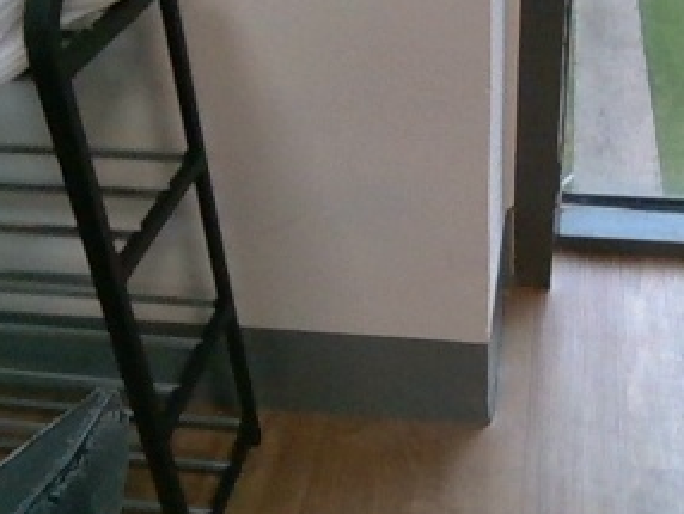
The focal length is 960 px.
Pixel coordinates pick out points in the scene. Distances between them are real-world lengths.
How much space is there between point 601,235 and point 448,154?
1.666ft

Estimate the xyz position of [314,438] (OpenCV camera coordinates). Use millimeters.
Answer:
(-27, 191, 1025)

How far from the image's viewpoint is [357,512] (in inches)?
36.93

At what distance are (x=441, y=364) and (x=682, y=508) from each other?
27.3cm

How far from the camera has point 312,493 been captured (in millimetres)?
964

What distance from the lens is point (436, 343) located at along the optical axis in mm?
941

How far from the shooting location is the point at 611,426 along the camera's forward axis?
1002 mm

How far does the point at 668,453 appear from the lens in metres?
0.963

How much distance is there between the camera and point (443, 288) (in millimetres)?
881

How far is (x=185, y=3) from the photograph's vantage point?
0.758 meters

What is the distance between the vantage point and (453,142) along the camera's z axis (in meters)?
0.793

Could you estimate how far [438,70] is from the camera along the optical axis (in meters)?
0.759

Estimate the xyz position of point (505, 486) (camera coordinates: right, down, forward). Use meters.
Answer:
(0.164, 0.228, 0.947)

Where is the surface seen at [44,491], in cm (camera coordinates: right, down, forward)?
(-2.5, 2.0, 8.6)

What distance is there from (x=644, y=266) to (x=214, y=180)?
63.7 cm
